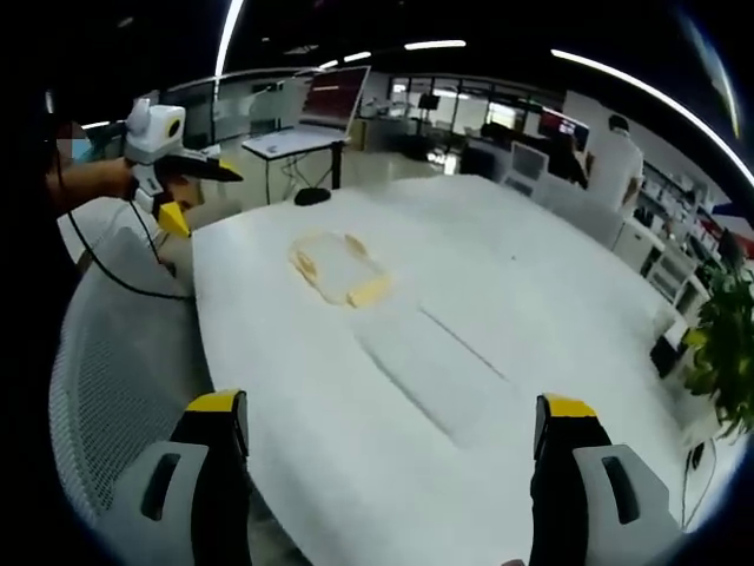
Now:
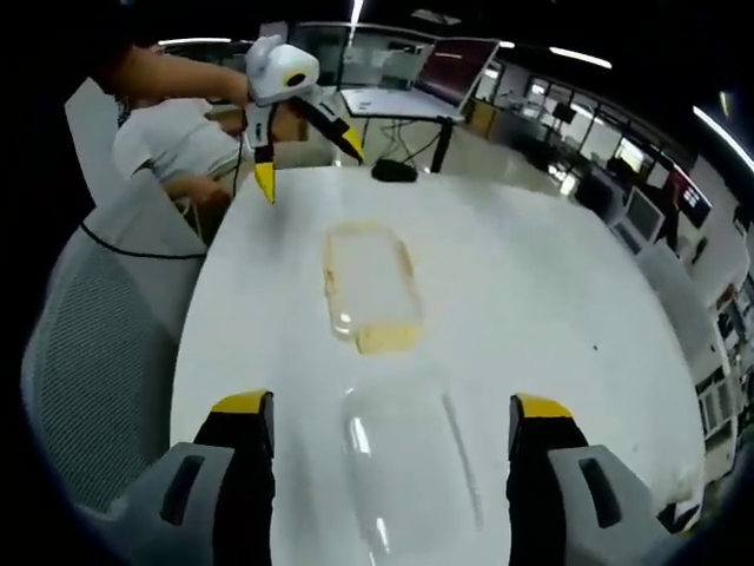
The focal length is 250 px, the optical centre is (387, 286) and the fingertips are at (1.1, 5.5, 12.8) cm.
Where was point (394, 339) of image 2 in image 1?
[375, 292]
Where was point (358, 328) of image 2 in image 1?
[346, 293]
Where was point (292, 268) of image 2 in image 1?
[271, 277]
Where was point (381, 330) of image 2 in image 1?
[361, 290]
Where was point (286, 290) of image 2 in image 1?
[278, 291]
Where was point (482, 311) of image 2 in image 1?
[425, 260]
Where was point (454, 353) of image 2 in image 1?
[418, 287]
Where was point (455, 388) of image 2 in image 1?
[430, 306]
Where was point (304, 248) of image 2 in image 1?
[273, 263]
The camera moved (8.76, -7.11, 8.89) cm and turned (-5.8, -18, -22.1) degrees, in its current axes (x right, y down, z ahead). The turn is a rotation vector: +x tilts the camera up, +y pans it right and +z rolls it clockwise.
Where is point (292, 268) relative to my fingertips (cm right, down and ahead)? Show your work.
Same point in image 1: (271, 277)
Lens distortion: small
With the camera's turn undone = (271, 277) rotated by (5.8, 18, 22.1) degrees = (369, 228)
Disparity in x = 369 - 292 = 77 px
Pixels from centre = 369 - 387 = -18 px
Depth = (focal length · move right - pixels from centre · move ahead) / disparity = (250 · 8.76 - (-18) · 8.89) / 77 = (2190 - (-160.02)) / 77 = 2350.02 / 77 = 30.5 cm
Right of the camera ≈ -12.1 cm
Down from the camera ≈ -2.4 cm
From the fingertips = (right, down, depth) - fingertips = (-12.1, -2.4, 30.5) - (1.1, 5.5, 12.8) = (-13.2, -7.9, 17.7) cm
Between the fingers? no
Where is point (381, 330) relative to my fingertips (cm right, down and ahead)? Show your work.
Same point in image 1: (361, 290)
Lens distortion: small
With the camera's turn undone = (361, 290) rotated by (5.8, 18, 22.1) degrees = (444, 270)
Disparity in x = 444 - 381 = 63 px
Pixels from centre = 444 - 387 = 57 px
Depth = (focal length · move right - pixels from centre · move ahead) / disparity = (250 · 8.76 - 57 · 8.89) / 63 = (2190 - 506.73) / 63 = 1683.27 / 63 = 26.7 cm
Right of the camera = (x - centre x) · depth / focal length = (381 - 387) · 26.7 / 250 = -0.6 cm
Down from the camera = (y - centre y) · depth / focal length = (330 - 286) · 26.7 / 250 = 4.7 cm
From the fingertips = (right, down, depth) - fingertips = (-0.6, 4.7, 26.7) - (1.1, 5.5, 12.8) = (-1.7, -0.8, 13.9) cm
Between the fingers? no
